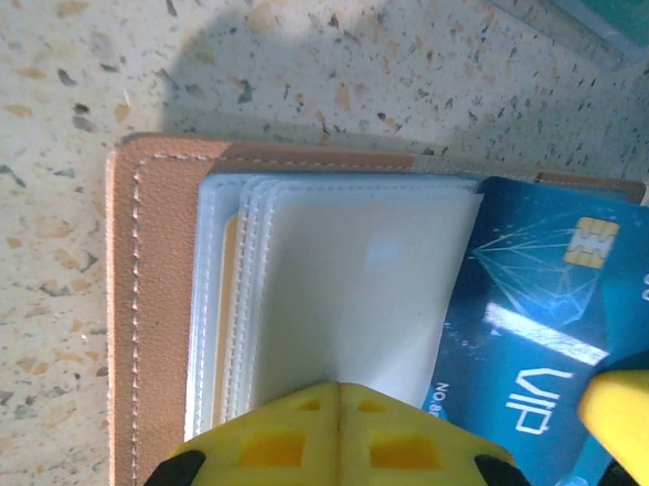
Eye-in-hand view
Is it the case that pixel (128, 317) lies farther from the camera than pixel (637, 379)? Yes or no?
no

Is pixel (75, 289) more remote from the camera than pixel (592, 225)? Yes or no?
no

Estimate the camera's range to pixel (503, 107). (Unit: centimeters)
10.6

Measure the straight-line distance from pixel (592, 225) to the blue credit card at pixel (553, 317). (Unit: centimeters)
2.4

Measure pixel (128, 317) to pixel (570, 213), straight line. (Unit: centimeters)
9.4

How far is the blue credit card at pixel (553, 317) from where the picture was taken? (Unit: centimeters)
10.3

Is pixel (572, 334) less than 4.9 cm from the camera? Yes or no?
no

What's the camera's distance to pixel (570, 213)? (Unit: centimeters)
9.7

